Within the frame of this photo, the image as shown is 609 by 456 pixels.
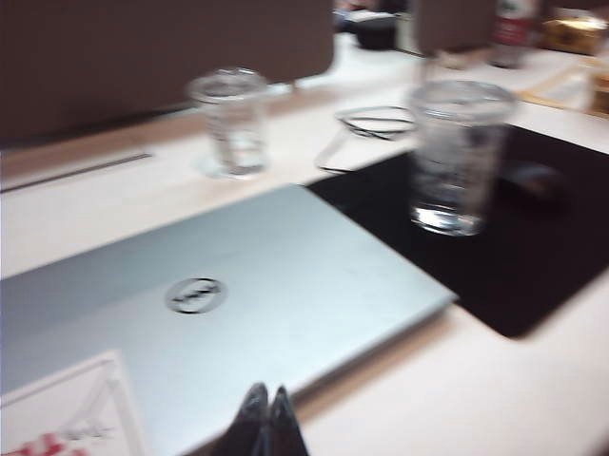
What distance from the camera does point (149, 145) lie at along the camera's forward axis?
647 mm

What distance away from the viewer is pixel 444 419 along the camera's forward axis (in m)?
0.264

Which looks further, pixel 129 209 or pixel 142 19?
pixel 142 19

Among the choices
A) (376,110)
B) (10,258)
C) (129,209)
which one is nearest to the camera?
(10,258)

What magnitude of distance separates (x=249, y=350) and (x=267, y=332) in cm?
1.9

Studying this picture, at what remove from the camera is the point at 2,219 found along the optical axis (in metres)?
0.486

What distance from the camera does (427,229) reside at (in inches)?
16.89

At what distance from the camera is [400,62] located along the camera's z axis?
3.326 feet

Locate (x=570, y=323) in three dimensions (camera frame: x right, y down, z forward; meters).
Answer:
(0.192, 0.070, 0.324)

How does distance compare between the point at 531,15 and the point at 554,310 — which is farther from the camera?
the point at 531,15

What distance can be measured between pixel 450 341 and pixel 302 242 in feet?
0.496

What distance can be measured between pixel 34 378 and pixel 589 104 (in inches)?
31.43

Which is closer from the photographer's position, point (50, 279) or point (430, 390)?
point (430, 390)

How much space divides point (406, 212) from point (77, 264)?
0.319m

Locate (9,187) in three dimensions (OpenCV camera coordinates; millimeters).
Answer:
(-385, -53, 552)

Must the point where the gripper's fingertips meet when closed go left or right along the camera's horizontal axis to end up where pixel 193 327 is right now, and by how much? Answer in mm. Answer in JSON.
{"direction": "left", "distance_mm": 76}

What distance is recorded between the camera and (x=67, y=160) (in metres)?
0.614

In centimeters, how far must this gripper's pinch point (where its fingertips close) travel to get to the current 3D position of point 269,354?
20.0

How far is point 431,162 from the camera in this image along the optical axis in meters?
0.383

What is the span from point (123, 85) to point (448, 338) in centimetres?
61.2

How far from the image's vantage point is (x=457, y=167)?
0.375 meters

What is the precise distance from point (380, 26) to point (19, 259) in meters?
0.978

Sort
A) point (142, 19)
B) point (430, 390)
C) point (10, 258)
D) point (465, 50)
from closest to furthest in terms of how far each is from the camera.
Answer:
1. point (430, 390)
2. point (10, 258)
3. point (142, 19)
4. point (465, 50)

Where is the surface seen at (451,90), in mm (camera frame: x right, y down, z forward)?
(126, -126, 395)

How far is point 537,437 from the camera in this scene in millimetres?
252

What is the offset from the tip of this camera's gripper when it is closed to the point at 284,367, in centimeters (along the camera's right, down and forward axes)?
(-0.9, 5.2, 18.5)

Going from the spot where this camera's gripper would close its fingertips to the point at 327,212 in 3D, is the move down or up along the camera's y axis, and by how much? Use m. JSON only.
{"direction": "up", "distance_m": 0.055}
